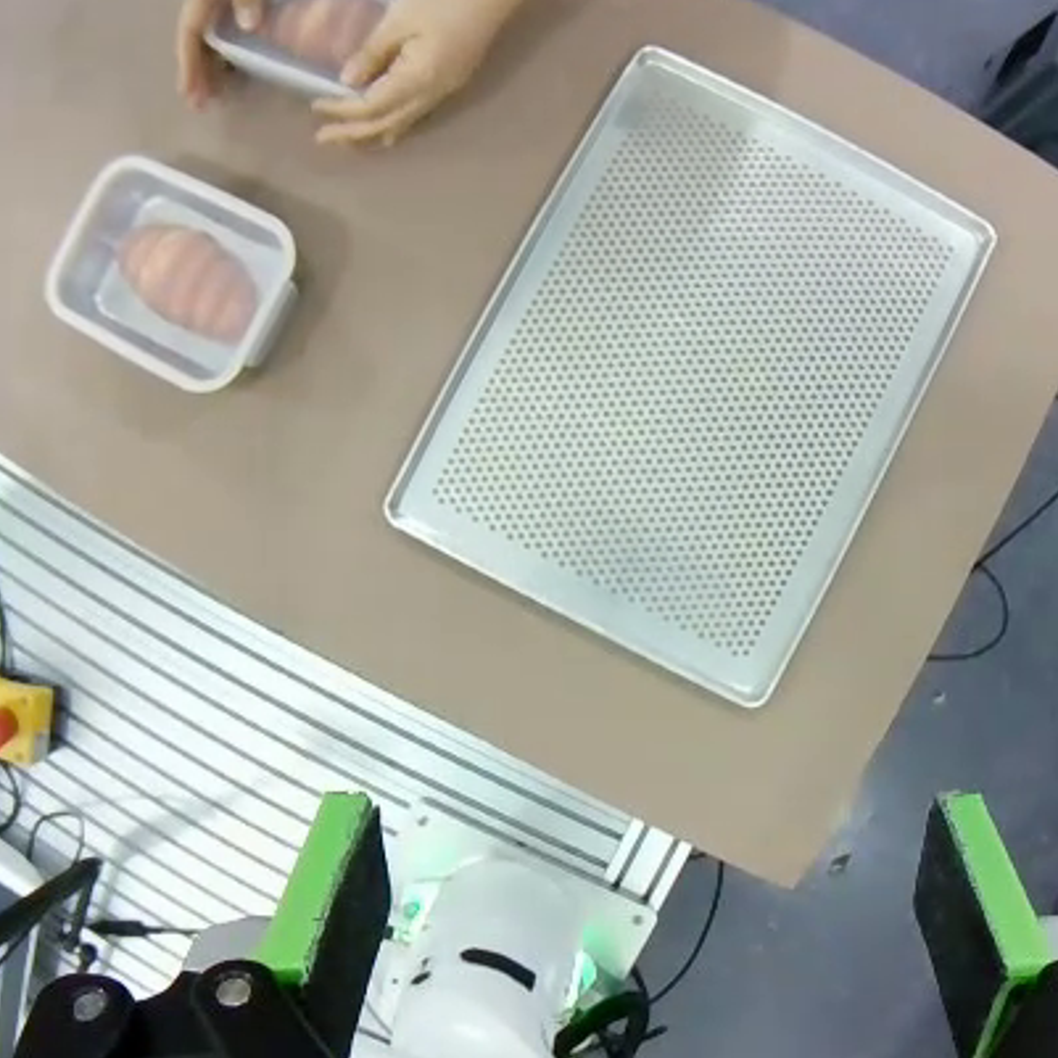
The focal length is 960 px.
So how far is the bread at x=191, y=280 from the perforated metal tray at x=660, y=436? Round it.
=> ~14 inches.
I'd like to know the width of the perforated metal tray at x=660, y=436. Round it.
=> ~12 inches.
